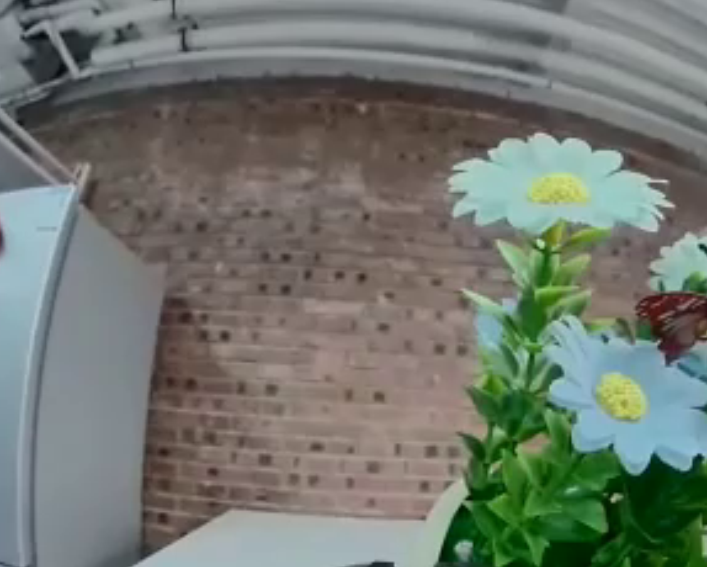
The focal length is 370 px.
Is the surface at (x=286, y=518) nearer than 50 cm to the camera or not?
No.
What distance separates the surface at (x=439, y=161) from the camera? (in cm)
It's roughly 150.8 cm from the lens.
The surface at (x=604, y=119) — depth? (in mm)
About 1606 mm from the camera.
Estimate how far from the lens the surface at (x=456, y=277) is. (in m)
The camera is 1.331 m from the surface at (x=456, y=277).
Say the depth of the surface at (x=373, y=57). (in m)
It's about 1.502 m away.
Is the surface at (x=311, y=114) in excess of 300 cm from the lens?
No.
